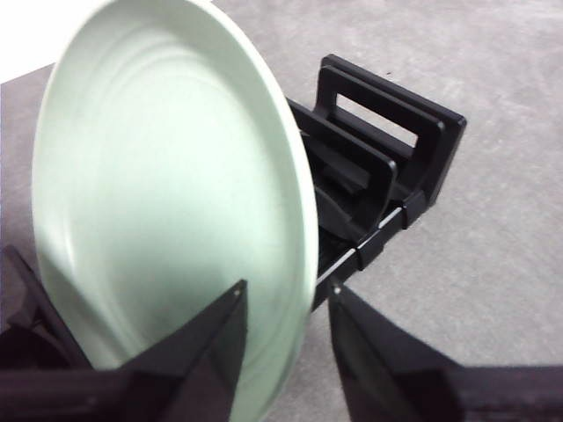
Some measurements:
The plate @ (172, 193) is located 87 millimetres from the end effector's fingertips.
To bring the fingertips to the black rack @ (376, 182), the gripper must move 54 millimetres to the right, 2 millimetres up and 123 millimetres forward.
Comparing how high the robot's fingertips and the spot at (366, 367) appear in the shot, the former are higher.
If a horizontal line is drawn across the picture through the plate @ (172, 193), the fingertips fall below it.
